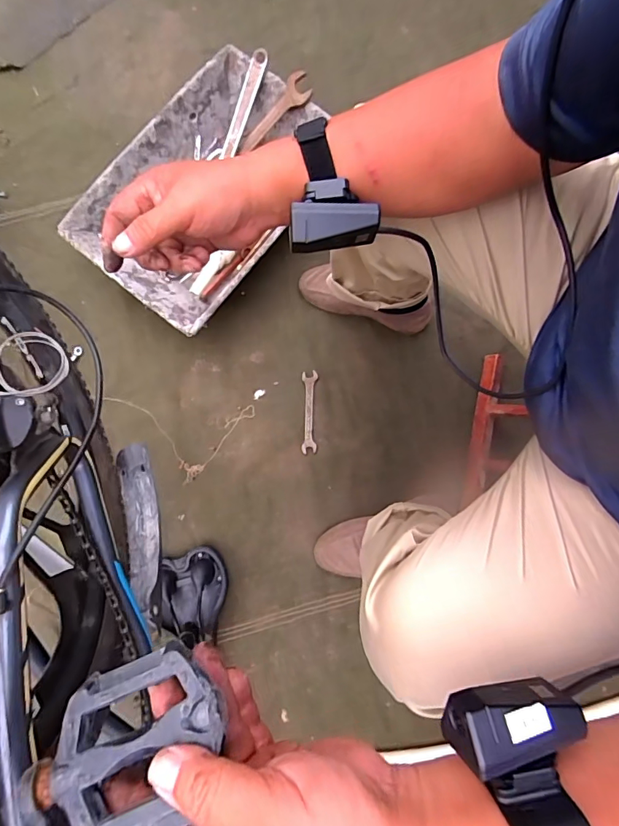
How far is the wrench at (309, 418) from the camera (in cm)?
82.1
